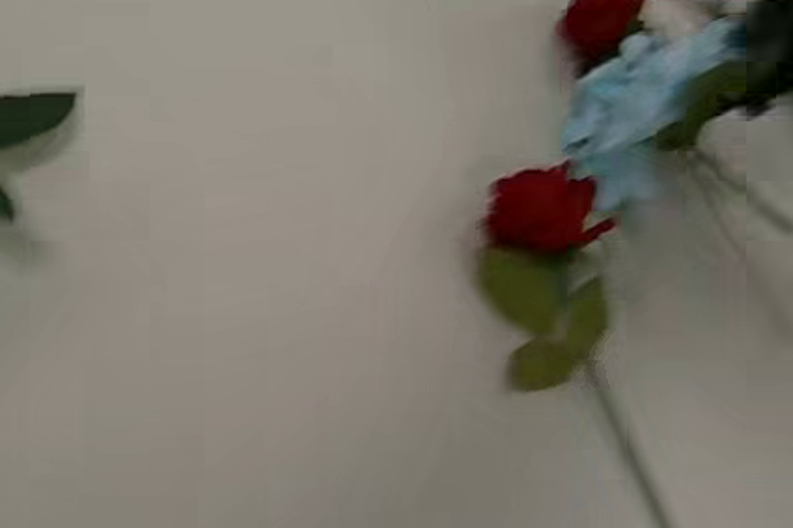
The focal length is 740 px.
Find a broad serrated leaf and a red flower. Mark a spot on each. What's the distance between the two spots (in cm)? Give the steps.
Broad serrated leaf: at (527, 291), depth: about 51.1 cm
Red flower: at (553, 209), depth: about 48.8 cm
Offset across the image: about 5.8 cm
Depth offset = 51.1 - 48.8 = 2.3 cm
Straight-line distance = sqrt(offset across the image^2 + depth offset^2) = sqrt(5.8^2 + 2.3^2) = 6.2 cm
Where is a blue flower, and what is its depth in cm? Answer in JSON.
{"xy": [611, 122], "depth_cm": 56.1}
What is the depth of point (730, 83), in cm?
53.7
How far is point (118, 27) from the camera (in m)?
0.49
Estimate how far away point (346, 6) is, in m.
0.59
